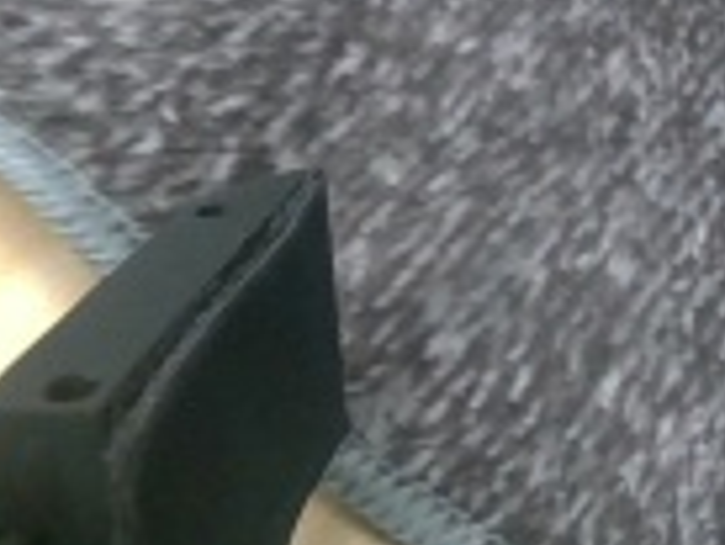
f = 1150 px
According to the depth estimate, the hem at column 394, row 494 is 10.8 cm from the camera.
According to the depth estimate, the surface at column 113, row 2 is 14.0 cm from the camera.
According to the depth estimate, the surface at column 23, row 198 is 13.1 cm from the camera.
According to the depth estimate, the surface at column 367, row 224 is 11.2 cm from the camera.
